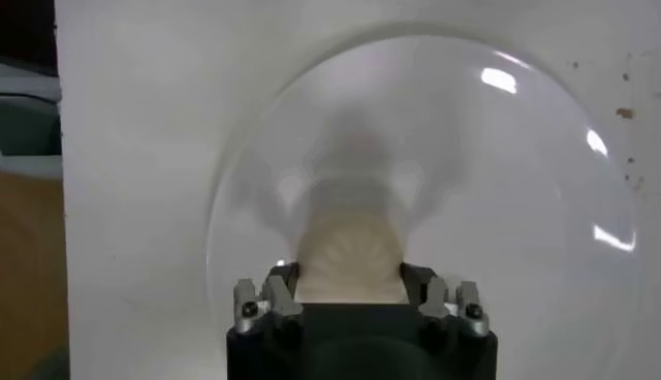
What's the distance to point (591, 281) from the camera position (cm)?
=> ~25.9 cm.
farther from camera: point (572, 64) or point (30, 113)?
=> Point (30, 113).
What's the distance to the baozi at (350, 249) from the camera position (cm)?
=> ~24.1 cm.
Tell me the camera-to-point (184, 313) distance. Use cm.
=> ~25.5 cm.
